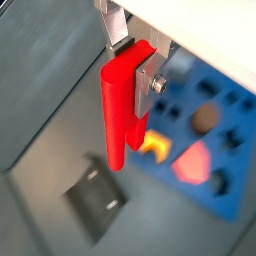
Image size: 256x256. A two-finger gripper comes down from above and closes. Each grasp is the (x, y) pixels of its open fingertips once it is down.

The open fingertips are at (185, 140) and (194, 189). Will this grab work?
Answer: Yes

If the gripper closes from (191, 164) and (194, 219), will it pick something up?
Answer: No

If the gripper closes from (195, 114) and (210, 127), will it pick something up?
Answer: No

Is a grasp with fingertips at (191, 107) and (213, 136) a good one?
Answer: Yes

